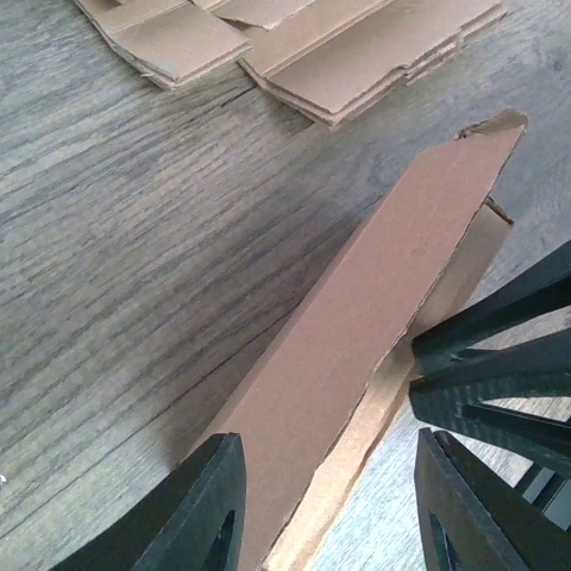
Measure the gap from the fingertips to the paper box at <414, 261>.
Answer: around 8.5 cm
